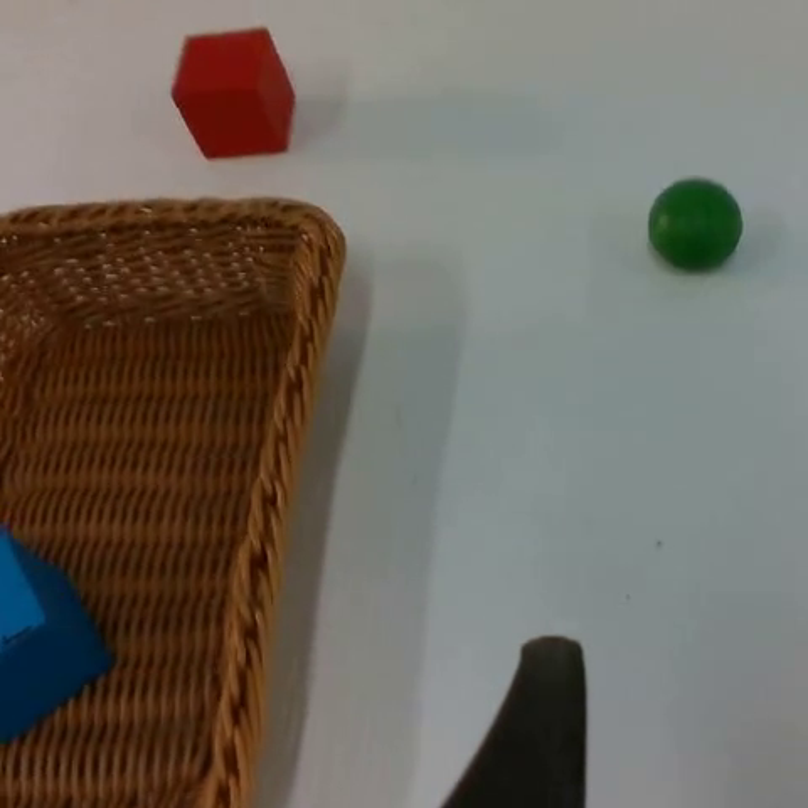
| the red cube located at (233,96) vs the blue cube located at (54,652) nearer | blue cube |
| the red cube located at (233,96) real width (metres) | 0.07 |
| dist the basket located at (165,324) to the green ball located at (694,223) (metres) | 0.26 |
| width across the green ball (metres) | 0.04 |
| camera range to the basket (metres) | 0.51 |
